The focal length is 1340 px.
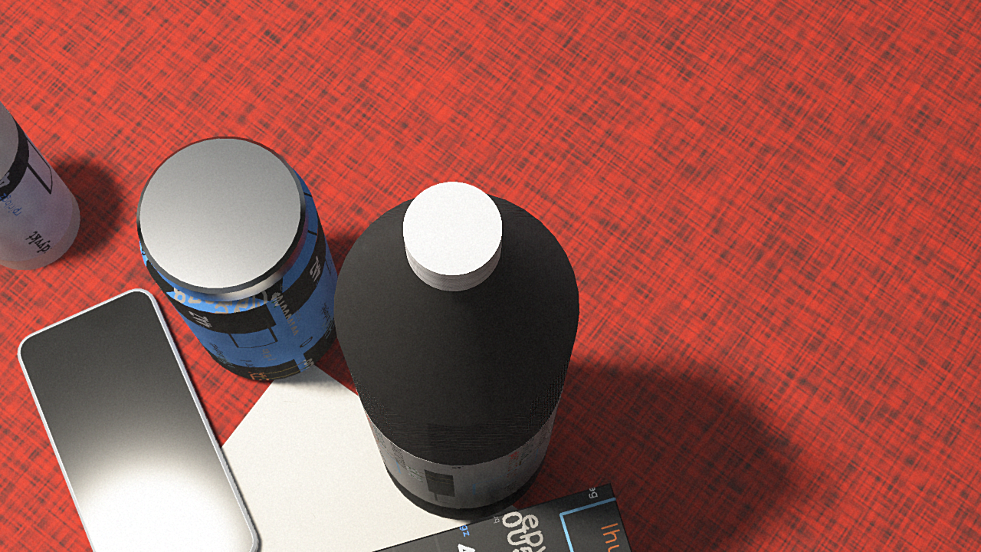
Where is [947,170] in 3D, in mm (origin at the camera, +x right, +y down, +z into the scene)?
(256, -59, 750)

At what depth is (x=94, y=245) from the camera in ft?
2.402

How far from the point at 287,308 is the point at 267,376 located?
95 millimetres

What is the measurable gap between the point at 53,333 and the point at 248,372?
11.0 cm

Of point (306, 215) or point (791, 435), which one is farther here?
point (791, 435)

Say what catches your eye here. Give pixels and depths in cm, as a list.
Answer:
- bottle (458,345): 43.7 cm

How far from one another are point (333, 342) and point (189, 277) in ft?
0.489

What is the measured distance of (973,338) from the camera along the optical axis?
2.361ft

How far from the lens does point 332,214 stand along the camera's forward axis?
0.739 metres

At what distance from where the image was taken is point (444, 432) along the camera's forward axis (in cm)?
47.7

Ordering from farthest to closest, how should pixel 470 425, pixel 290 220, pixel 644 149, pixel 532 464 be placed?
pixel 644 149
pixel 532 464
pixel 290 220
pixel 470 425

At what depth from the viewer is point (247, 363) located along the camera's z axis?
0.669m

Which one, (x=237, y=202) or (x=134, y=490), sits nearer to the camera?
(x=237, y=202)

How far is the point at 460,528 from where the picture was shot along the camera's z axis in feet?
1.927

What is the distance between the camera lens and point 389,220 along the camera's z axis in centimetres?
47.0

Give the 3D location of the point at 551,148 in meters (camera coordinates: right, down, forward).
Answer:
(0.034, -0.072, 0.752)

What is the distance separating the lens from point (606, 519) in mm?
589

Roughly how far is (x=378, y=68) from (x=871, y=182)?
28.5 centimetres
